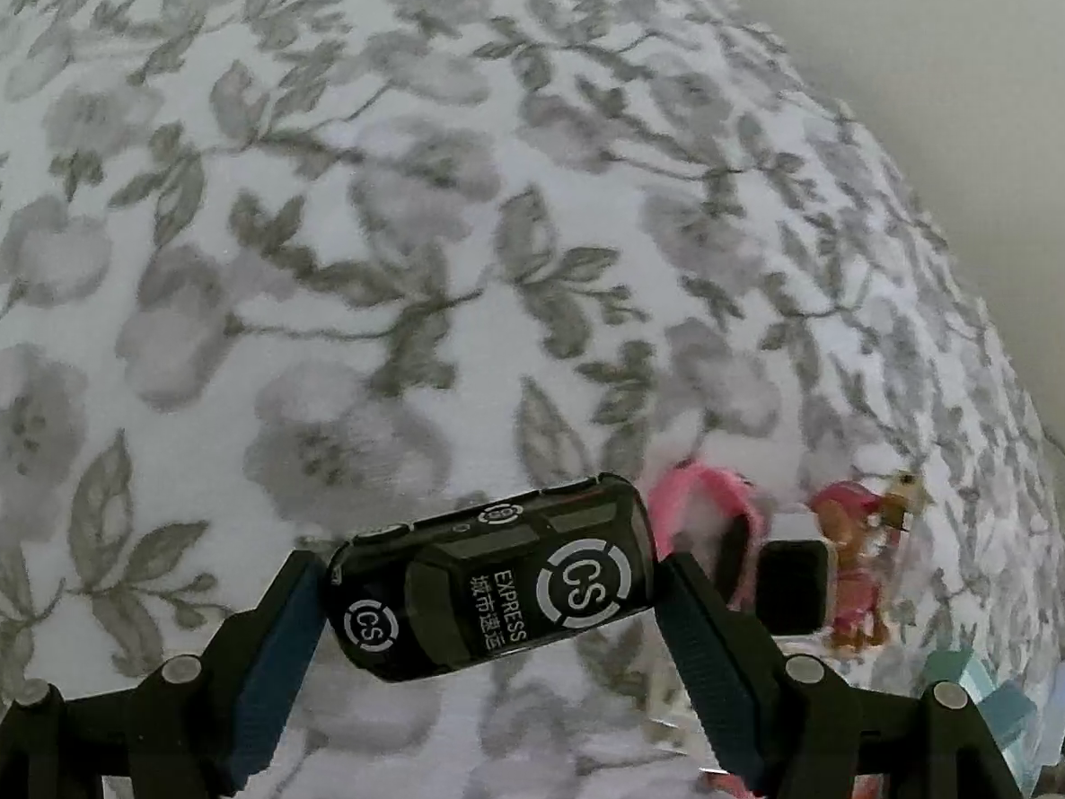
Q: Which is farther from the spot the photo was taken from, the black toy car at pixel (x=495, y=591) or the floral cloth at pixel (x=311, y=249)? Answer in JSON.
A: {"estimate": "floral cloth"}
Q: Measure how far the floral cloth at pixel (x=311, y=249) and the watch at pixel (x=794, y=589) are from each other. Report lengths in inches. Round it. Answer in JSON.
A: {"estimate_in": 9}
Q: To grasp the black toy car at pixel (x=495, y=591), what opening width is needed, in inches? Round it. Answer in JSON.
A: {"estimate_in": 1}
